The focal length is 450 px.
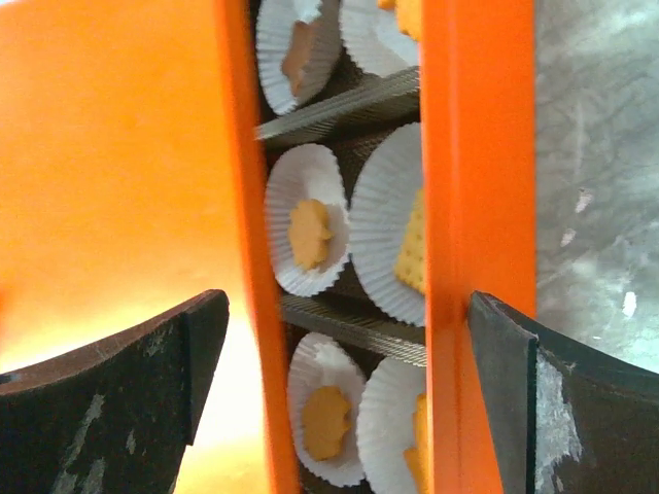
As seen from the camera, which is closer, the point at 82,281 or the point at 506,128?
the point at 506,128

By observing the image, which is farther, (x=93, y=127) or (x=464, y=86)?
(x=93, y=127)

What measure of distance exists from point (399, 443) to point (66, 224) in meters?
0.193

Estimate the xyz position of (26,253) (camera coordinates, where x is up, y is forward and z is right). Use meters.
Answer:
(-0.003, 0.228, -0.147)

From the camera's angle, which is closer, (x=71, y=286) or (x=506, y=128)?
(x=506, y=128)

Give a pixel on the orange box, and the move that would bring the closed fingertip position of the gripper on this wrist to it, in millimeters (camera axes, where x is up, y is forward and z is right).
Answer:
(477, 154), offset (50, 3, 45)

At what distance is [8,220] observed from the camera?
0.230m

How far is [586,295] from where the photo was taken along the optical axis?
159 mm

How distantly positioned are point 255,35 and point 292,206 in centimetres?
10.1

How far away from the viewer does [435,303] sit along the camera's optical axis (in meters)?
0.145

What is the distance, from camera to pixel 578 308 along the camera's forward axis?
6.38 inches

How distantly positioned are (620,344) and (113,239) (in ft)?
0.707

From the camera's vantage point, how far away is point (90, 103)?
211 mm

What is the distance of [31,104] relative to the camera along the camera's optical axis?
0.219 metres

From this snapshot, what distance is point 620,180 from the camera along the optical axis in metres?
0.147

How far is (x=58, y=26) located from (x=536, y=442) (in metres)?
0.246

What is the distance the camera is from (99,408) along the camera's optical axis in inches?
3.35

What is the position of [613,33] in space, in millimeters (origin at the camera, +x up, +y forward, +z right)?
(74, 145, 98)
